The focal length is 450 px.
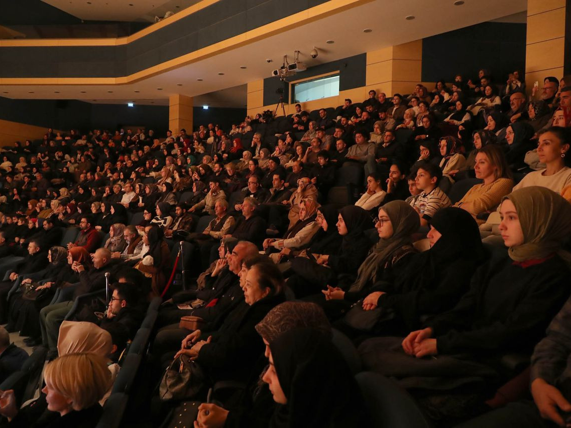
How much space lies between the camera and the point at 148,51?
11117 millimetres

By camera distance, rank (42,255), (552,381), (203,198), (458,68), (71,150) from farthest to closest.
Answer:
(71,150), (458,68), (203,198), (42,255), (552,381)

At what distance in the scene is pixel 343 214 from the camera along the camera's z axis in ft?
9.26

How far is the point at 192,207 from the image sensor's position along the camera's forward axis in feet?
21.0

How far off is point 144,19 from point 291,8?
7.07 m

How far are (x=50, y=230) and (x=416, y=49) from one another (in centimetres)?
743

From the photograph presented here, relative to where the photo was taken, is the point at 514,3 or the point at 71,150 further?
the point at 71,150

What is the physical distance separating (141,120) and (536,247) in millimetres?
17048

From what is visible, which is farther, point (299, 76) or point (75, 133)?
point (75, 133)

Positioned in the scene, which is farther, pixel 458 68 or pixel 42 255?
pixel 458 68

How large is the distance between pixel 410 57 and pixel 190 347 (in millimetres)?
8446

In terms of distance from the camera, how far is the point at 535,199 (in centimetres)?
153

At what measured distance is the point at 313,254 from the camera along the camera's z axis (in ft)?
10.3

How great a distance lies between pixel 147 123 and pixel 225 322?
52.7 ft

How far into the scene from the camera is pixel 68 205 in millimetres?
8126

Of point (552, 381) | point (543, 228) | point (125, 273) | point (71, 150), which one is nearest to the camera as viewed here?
point (552, 381)

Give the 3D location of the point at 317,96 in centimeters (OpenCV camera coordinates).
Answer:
(77, -283, 1078)

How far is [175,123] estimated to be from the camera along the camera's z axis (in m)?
13.8

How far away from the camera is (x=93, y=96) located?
1388 centimetres

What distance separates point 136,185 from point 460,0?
20.6 feet

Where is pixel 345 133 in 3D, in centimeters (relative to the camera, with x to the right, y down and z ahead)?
(90, -120, 672)

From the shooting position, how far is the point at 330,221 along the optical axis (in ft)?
10.7

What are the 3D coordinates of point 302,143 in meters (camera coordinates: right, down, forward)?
(0.27, -1.11, 7.12)
